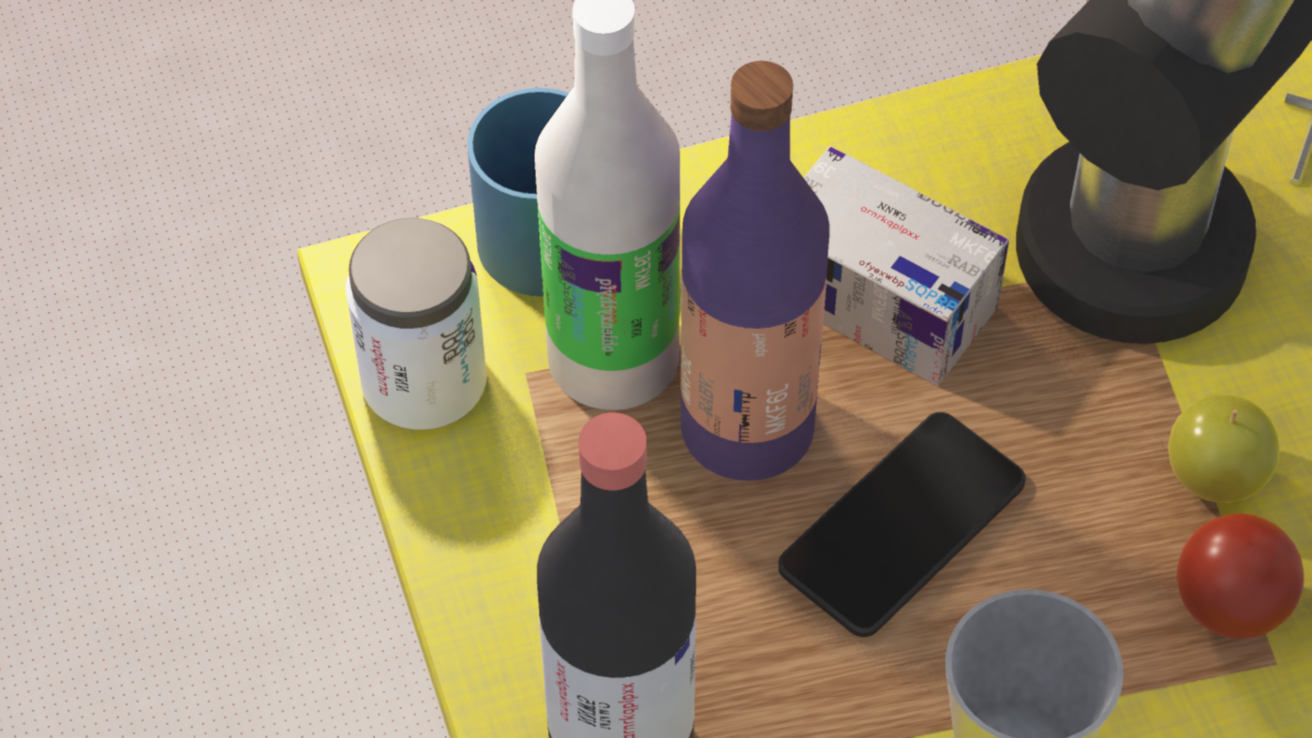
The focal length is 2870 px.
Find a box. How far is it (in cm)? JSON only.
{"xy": [904, 268], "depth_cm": 160.5}
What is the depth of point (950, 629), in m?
1.553
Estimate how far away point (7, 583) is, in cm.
246.7
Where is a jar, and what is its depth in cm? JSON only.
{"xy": [416, 323], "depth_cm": 153.8}
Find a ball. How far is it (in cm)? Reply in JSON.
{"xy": [1240, 576], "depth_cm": 150.0}
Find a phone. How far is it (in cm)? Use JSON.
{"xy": [901, 523], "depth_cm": 158.1}
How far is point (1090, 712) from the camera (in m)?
1.474
